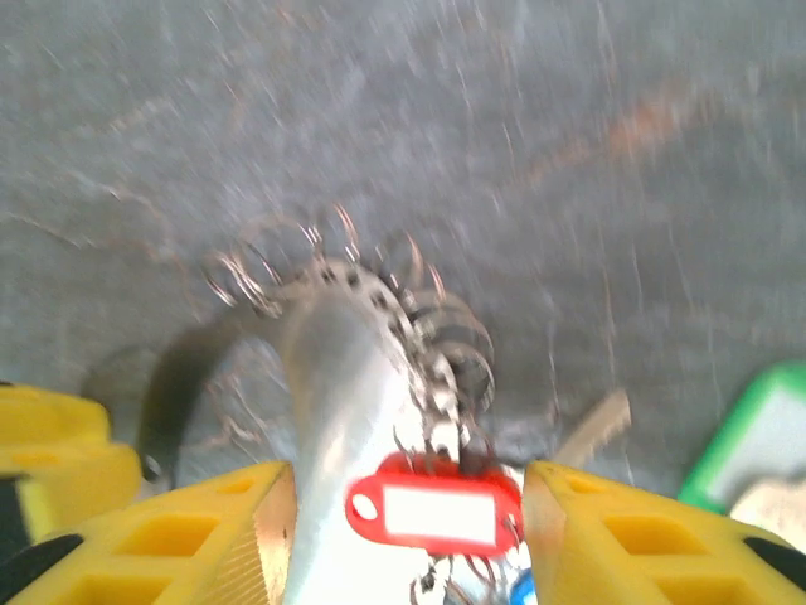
- If this image were displayed normally, would the green tag seen at x=756, y=441 show up on the right or left half?
- right
- In a vertically flipped version of this photo, is the green tag seen at x=756, y=441 on the left or right?
- right
- In a left-right mirrored copy of this photo, which side shows the bare key blade, right or left?
- left
- Shifting the bare key blade which way, left or right in the camera view, would widen the horizontal gap between it and the red-tagged key seen at x=435, y=511?
- right
